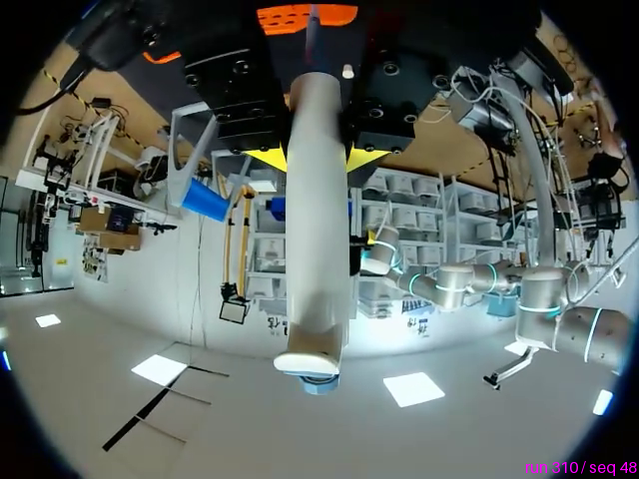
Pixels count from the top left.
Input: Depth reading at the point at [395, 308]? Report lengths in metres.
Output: The distance between the lens and the point at [395, 308] is 2.75 m.
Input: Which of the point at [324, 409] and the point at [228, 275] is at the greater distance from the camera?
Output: In this photo, of the point at [324, 409] and the point at [228, 275], the more distant one is the point at [228, 275].
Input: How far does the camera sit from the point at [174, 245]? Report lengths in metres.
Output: The distance between the lens and the point at [174, 245] is 2.65 m.
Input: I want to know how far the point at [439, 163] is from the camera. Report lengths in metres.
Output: As far as I can tell, the point at [439, 163] is 2.03 m from the camera.
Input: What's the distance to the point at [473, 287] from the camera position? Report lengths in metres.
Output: The camera sees the point at [473, 287] at a depth of 0.63 m.
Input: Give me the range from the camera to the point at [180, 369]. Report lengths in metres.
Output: In camera coordinates, the point at [180, 369] has a depth of 1.88 m.
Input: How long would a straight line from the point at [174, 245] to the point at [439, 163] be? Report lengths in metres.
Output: A straight line from the point at [174, 245] to the point at [439, 163] would be 3.76 m long.
